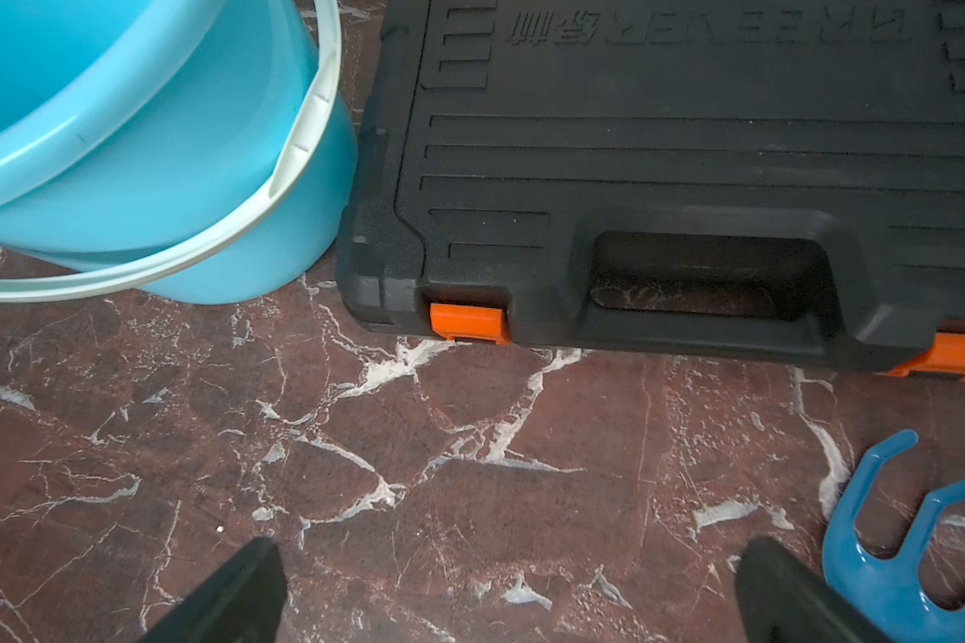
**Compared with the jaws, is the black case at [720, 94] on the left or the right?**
right

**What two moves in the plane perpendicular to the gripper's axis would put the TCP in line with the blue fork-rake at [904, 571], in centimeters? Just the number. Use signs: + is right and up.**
(19.3, -13.0)

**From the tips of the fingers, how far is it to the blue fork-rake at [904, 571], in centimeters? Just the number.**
24.9

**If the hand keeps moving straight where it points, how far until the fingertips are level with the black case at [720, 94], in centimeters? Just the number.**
19.4

